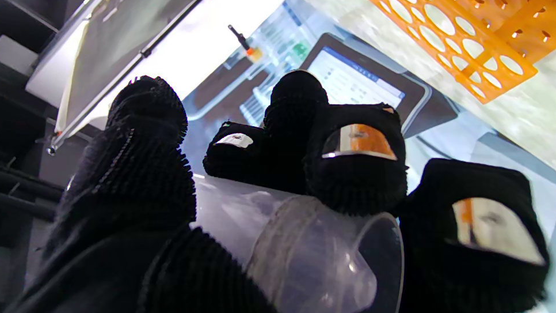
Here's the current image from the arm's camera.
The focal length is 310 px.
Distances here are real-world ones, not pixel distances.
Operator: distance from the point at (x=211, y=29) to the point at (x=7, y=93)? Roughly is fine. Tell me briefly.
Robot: Best guess: 2.5 m.
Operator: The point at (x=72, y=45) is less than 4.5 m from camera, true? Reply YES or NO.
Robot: YES
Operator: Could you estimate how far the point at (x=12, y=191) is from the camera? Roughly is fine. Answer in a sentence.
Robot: It's 2.3 m away.
